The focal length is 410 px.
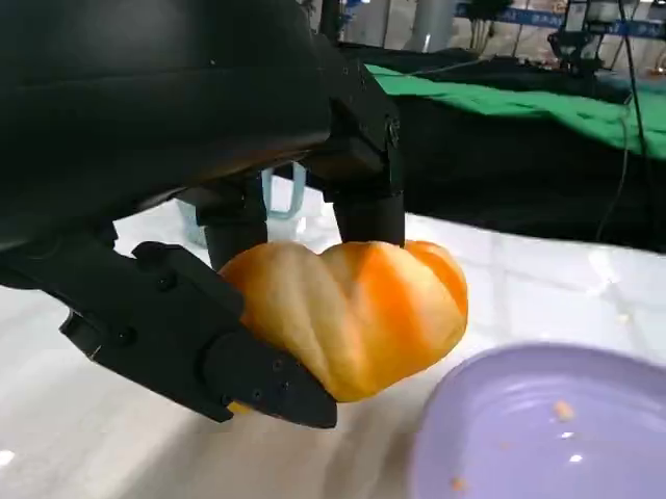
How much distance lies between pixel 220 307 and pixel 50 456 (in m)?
0.13

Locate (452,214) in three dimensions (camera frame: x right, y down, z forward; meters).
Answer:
(0.175, -0.057, 0.635)

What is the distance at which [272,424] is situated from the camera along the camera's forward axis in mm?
185

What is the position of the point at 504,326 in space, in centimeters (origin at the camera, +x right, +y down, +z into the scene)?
(10.9, 5.0, 27.0)

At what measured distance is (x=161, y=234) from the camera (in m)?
0.34

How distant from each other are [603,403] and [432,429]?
10.2 centimetres

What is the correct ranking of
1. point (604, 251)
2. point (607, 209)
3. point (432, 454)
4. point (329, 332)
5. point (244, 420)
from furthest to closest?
point (607, 209) > point (604, 251) > point (244, 420) > point (432, 454) > point (329, 332)

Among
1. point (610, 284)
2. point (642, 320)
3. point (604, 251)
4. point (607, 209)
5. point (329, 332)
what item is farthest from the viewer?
point (607, 209)

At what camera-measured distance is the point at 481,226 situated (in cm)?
62.5

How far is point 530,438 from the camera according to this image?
18.5cm

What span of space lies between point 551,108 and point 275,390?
58.4 centimetres

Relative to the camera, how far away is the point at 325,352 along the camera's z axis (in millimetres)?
110

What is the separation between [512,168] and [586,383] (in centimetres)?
43.6

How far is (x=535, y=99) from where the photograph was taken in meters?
0.57

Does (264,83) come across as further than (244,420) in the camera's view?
No

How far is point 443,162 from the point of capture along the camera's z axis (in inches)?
24.01

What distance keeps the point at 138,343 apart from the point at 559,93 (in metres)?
0.86

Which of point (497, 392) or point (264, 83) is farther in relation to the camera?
point (497, 392)

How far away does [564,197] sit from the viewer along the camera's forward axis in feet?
1.88

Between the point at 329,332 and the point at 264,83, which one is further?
the point at 329,332

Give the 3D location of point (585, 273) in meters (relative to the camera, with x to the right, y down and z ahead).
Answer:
(0.213, 0.020, 0.351)

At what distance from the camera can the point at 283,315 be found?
0.11 metres

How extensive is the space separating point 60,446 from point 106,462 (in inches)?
0.86
